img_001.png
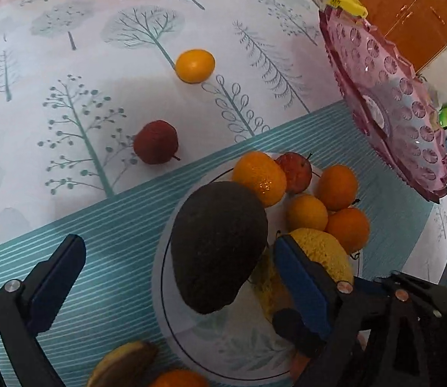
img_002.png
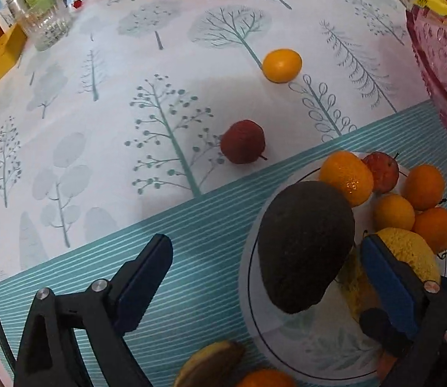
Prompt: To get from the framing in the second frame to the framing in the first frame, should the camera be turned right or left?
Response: right

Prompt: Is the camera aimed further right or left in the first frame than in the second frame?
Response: right

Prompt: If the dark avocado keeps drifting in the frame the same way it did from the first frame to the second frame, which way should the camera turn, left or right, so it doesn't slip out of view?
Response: right

